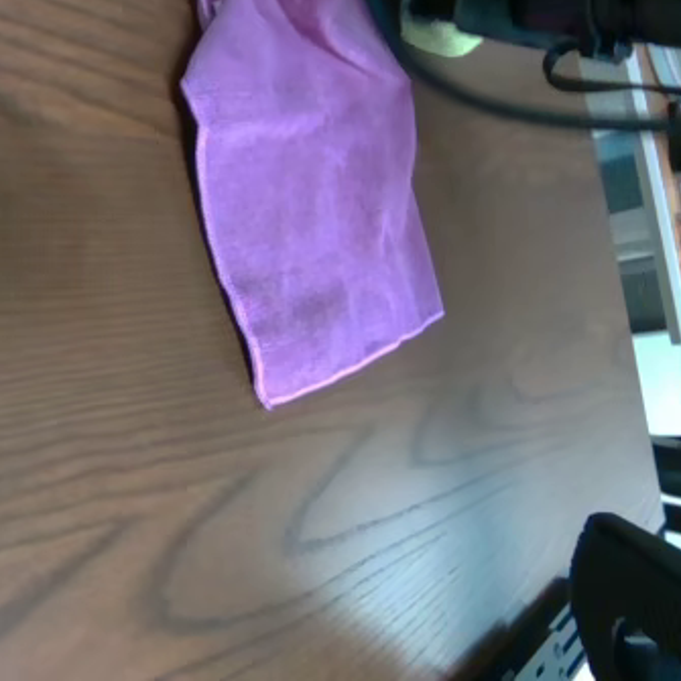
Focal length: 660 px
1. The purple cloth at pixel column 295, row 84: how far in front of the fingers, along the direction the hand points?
0.38 meters
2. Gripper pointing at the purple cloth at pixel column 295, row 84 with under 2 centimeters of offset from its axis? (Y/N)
N
